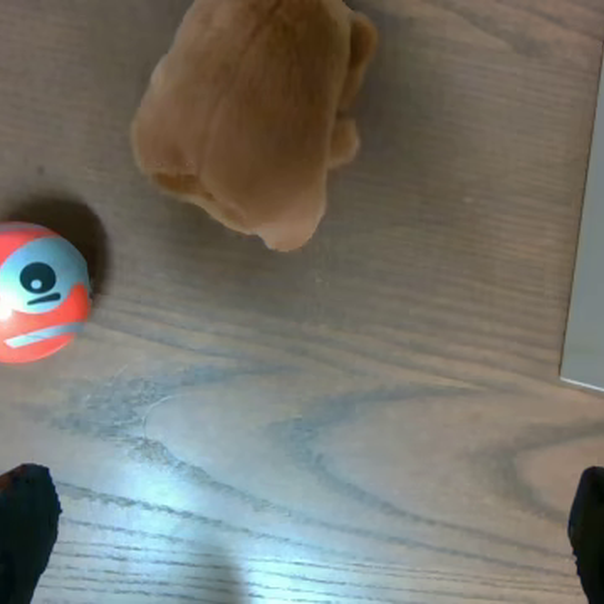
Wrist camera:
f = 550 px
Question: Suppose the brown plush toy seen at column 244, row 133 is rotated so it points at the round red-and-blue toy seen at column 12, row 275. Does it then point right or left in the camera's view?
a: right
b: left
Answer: b

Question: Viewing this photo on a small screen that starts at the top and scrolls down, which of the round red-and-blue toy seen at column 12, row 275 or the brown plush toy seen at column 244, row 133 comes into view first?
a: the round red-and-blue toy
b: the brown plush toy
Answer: b

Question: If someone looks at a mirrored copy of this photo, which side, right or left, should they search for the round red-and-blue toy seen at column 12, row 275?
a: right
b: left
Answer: a

